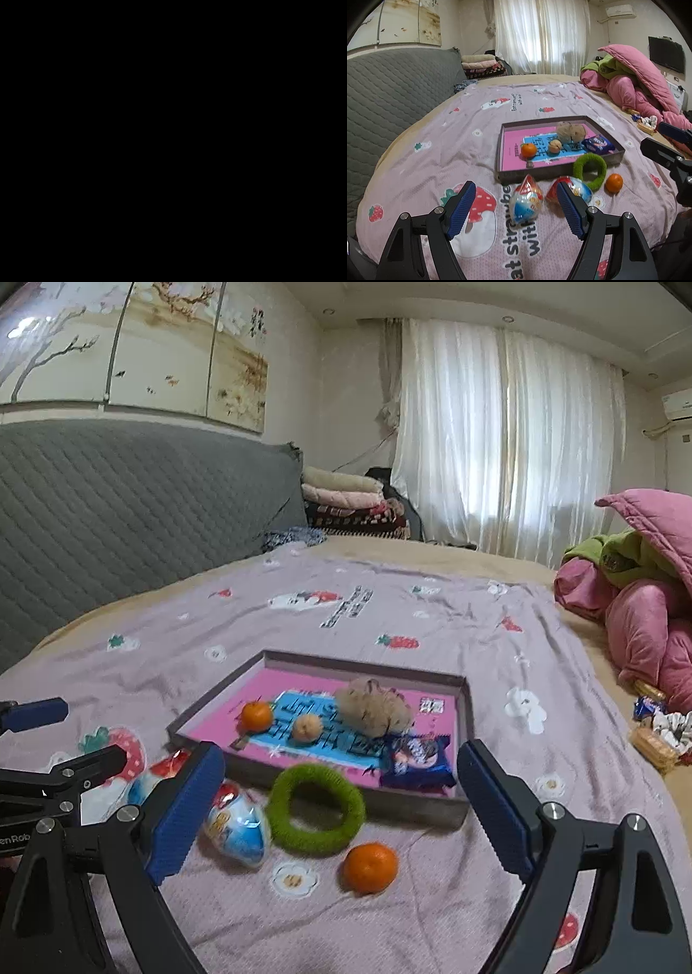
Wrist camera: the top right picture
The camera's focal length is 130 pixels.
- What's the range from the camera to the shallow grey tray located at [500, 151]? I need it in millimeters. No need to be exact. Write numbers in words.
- three hundred twenty-six millimetres
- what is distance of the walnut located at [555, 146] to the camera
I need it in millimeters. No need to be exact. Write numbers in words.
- three hundred two millimetres
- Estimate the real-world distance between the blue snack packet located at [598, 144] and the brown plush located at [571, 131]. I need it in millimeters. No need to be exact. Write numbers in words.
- seventy-eight millimetres
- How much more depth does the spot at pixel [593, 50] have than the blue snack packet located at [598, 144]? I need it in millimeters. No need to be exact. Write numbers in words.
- one thousand eight hundred sixty-six millimetres
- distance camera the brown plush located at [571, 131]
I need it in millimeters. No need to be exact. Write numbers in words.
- three hundred twenty-one millimetres
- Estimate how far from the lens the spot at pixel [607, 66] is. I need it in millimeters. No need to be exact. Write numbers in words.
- six hundred eighty-three millimetres
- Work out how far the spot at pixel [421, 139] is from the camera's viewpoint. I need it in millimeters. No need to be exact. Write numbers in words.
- four hundred thirty-five millimetres
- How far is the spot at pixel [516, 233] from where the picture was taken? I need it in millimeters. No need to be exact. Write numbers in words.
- one hundred seventy-eight millimetres
